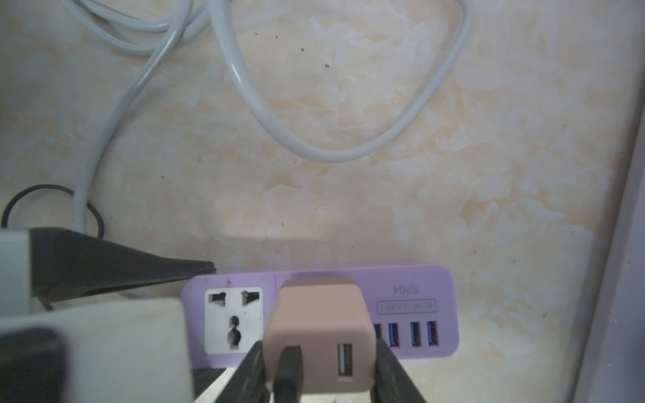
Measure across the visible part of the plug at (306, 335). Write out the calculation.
Actual size ≈ 4.0 cm
Edge pixels: (263, 336), (375, 334)
Size in pixels = √((375 − 263)² + (336 − 334)²) = 112 px
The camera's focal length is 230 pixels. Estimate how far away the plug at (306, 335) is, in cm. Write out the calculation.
Distance from the camera = focal length × actual size ÷ size in pixels = 230 × 4.0 ÷ 112 = 8.2 cm
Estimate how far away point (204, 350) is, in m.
0.123
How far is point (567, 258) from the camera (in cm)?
15.7
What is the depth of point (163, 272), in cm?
11.6
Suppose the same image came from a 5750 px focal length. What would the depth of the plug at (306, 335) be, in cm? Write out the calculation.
Distance from the camera = focal length × actual size ÷ size in pixels = 5750 × 4.0 ÷ 112 = 205.4 cm
